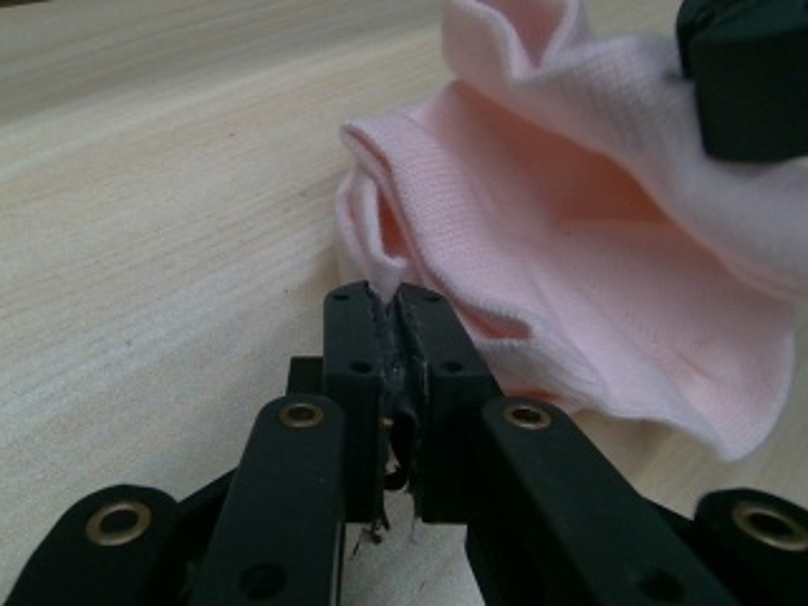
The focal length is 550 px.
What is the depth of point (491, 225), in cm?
10.4
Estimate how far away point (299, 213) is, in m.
0.133
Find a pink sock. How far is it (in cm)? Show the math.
Position in the image: (556, 291)
Opposite edges: (433, 99), (791, 379)
Size in pixels = √((791 - 433)² + (379 - 99)²) = 454 px
Actual size ≈ 8.3 cm
Distance = focal length × actual size / size in pixels = 550 × 8.3 / 454 = 10.1 cm
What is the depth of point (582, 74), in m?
0.081
